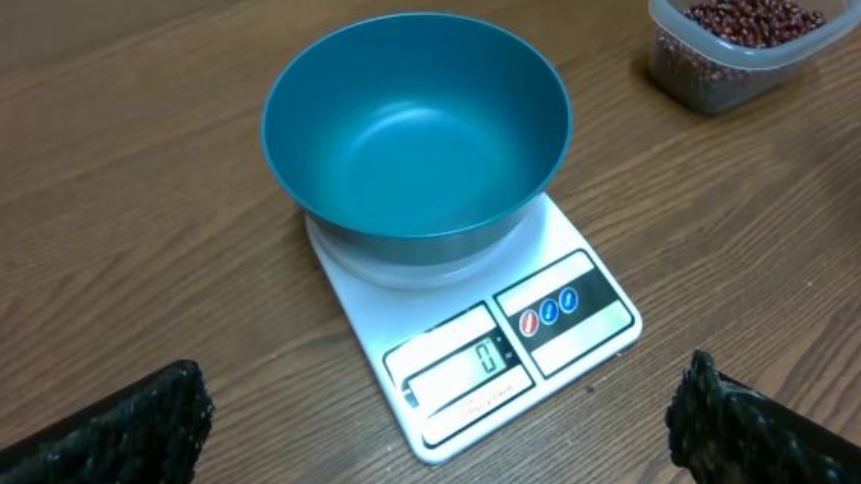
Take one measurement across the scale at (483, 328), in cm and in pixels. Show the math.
Physical size ~ 15.3 cm
Opposite edges: (362, 346), (582, 236)
Size in the image = sqrt((582 - 362)**2 + (346 - 236)**2) = 246 px
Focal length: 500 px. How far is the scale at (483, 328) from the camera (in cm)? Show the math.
Distance from the camera = focal length * physical size / size in the image = 500 * 15.3 / 246 = 31.1 cm
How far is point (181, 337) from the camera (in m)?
0.304
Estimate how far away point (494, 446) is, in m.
0.269
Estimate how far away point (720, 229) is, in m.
0.348
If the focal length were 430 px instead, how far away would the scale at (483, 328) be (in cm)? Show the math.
Distance from the camera = focal length * physical size / size in the image = 430 * 15.3 / 246 = 26.7 cm
